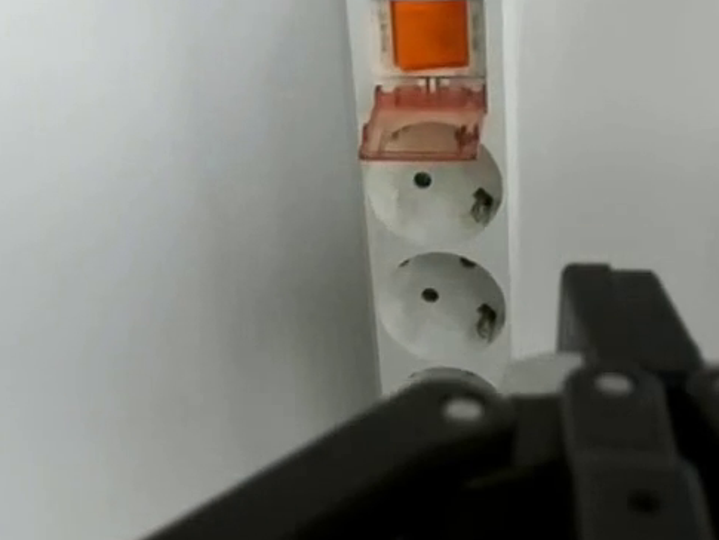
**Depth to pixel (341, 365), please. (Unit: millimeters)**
406 mm

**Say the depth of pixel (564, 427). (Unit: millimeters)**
120 mm

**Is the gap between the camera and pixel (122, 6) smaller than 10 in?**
No

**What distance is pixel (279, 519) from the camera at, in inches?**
4.0 in

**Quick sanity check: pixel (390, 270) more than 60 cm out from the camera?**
No

